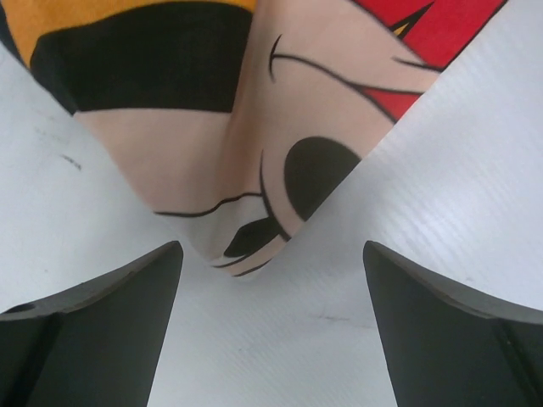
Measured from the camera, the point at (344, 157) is 15.7 centimetres away.
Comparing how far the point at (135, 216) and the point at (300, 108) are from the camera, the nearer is the point at (300, 108).
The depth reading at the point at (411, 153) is 16.5 centimetres.
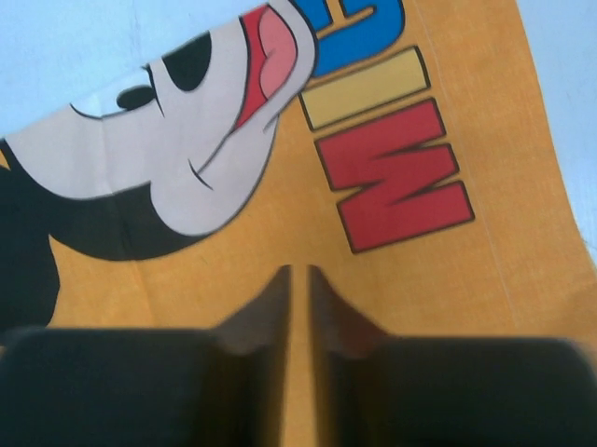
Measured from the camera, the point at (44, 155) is 28.4 centimetres away.
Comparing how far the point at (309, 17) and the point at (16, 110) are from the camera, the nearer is the point at (309, 17).
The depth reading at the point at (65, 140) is 27.8 centimetres.
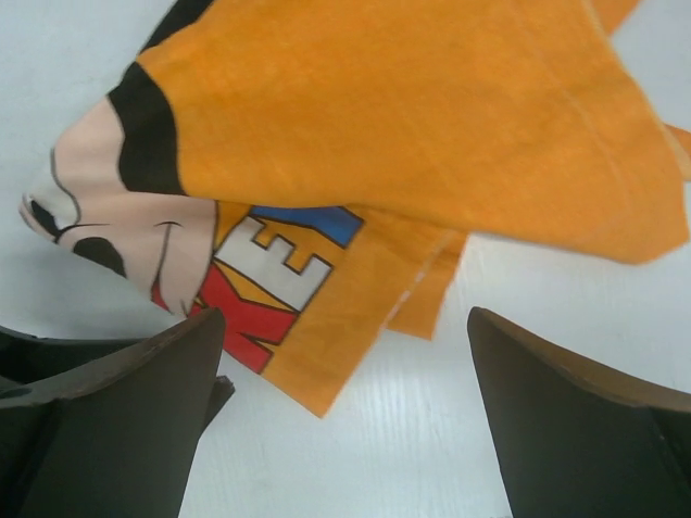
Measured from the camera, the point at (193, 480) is 31.2 centimetres away.
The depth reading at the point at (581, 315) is 30.1 centimetres.
